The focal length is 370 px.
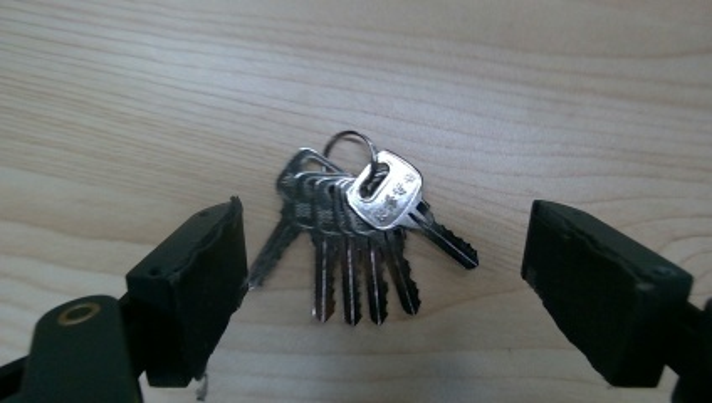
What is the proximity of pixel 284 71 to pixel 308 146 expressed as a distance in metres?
0.028

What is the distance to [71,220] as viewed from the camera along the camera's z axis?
131mm

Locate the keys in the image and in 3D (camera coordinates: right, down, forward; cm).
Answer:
[358, 229], at (0.1, 1.0, 12.8)

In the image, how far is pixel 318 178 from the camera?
12.8 centimetres

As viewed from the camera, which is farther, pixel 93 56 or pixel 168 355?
pixel 93 56

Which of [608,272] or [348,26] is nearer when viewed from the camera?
[608,272]

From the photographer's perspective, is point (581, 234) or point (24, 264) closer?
point (581, 234)

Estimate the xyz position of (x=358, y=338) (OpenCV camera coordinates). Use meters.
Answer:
(0.001, 0.049, 0.131)

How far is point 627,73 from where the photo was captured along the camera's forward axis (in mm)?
127

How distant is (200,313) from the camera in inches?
2.82

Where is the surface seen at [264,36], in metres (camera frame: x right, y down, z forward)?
(-0.032, -0.058, 0.129)

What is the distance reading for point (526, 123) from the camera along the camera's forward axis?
128 mm

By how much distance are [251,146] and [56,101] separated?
0.072m

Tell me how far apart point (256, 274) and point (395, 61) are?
0.090 m

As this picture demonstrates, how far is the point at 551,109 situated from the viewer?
0.420 ft

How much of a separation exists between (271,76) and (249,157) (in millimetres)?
30

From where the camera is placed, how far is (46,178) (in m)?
0.131

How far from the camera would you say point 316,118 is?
129 mm
